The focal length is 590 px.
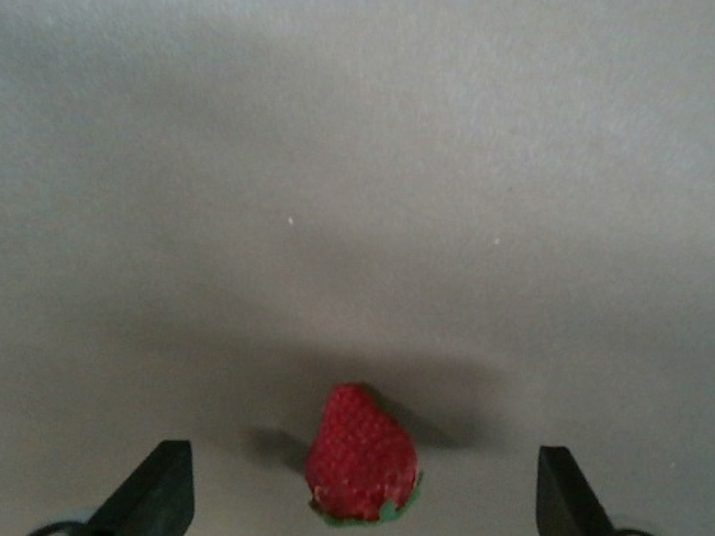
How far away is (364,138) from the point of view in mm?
151

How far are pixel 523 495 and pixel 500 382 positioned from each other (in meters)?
0.040

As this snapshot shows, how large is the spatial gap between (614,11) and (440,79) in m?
0.048

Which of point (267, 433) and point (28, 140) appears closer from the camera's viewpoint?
point (28, 140)

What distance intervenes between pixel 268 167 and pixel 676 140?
0.109 metres

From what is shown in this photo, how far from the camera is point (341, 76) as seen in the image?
0.483 ft

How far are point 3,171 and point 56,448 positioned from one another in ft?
0.256

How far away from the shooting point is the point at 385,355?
0.166 metres

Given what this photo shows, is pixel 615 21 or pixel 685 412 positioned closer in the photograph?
pixel 615 21

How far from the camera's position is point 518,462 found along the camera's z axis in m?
0.176

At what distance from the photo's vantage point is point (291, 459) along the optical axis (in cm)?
17.4

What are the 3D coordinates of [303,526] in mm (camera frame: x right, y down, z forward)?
(-16, 78, 180)

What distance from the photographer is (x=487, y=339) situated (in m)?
0.165

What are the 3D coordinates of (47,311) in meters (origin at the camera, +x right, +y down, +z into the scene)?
(-0.082, 0.011, 0.162)

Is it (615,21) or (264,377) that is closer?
(615,21)

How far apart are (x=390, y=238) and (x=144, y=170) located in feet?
0.214

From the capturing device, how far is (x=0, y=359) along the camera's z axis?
166 millimetres

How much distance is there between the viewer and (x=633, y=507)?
0.181 m

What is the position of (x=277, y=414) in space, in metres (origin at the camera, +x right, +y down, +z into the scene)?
(-0.022, 0.042, 0.170)

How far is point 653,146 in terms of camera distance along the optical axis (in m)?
0.152

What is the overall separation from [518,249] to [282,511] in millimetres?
104
